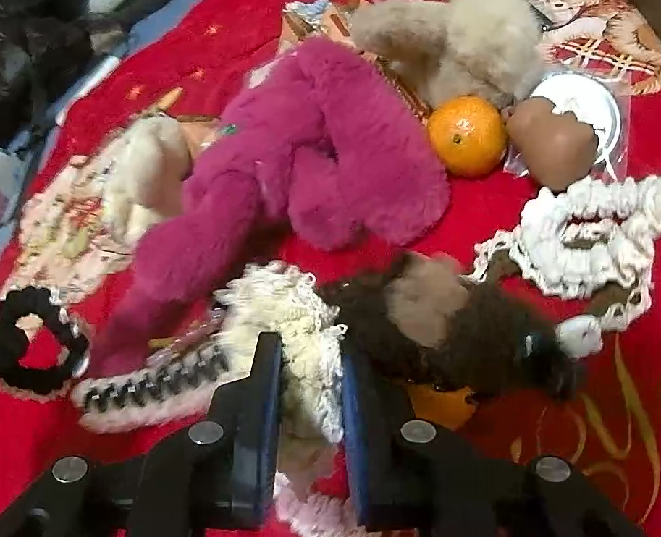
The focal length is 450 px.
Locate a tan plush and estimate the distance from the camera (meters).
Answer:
(462, 45), 0.179 meters

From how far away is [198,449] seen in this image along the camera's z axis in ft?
0.239

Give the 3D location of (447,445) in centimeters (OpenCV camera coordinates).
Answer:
(2.1, 3.2, 7.5)

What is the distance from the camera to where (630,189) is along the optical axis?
150 millimetres

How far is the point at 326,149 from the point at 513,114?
0.093 m

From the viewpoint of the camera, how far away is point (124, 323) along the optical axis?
0.248m

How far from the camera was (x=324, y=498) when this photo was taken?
0.160 metres

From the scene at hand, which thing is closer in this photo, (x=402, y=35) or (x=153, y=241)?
(x=402, y=35)

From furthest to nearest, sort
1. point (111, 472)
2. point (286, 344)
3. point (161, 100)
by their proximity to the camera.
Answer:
point (161, 100) → point (286, 344) → point (111, 472)

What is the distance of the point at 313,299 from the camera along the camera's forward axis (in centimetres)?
12.3

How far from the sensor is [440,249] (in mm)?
198

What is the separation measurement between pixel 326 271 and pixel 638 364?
0.151 metres

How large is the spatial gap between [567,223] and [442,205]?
59 mm

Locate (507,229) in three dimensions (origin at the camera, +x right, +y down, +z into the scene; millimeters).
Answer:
(78, -16, 186)

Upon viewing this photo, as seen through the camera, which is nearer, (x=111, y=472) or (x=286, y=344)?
(x=111, y=472)

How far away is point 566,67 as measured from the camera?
20.4 cm

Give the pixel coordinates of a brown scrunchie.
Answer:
(455,328)

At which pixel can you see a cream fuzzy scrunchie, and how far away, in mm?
(296, 328), 119 mm

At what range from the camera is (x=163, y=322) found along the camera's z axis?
0.253 m

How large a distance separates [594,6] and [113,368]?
1.228 feet
